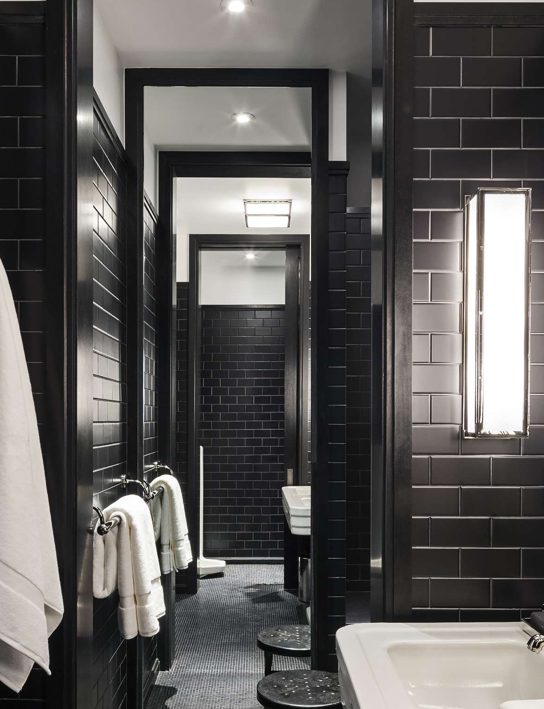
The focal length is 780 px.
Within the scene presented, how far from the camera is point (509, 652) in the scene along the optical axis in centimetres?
157

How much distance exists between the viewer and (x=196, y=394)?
427 centimetres

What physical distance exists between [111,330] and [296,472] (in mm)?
2446

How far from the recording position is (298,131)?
348cm

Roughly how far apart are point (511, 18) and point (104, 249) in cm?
138

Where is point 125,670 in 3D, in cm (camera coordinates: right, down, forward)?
(-56, 120, 294)

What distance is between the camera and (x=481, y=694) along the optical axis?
153cm

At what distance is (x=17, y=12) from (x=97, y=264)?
75 cm

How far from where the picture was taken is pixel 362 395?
308 centimetres

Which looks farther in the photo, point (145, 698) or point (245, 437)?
point (245, 437)

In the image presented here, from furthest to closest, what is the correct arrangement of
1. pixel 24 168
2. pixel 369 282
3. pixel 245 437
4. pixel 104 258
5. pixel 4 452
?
1. pixel 245 437
2. pixel 369 282
3. pixel 104 258
4. pixel 24 168
5. pixel 4 452

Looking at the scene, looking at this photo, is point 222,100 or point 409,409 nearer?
point 409,409

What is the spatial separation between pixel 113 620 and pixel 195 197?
2110mm

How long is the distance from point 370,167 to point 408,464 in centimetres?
104

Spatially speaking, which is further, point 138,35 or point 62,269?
point 138,35

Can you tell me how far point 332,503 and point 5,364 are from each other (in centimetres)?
174

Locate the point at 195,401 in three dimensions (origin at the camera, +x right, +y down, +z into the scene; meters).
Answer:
(-0.41, 0.25, 4.19)

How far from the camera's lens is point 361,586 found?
296cm

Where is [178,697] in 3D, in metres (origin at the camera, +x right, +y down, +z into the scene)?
(-0.40, 1.47, 3.30)

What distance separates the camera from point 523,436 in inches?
70.6

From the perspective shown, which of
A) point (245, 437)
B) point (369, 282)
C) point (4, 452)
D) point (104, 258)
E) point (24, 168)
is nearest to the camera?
point (4, 452)

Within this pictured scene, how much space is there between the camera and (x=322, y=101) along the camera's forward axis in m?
3.15

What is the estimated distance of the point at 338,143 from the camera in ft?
10.4
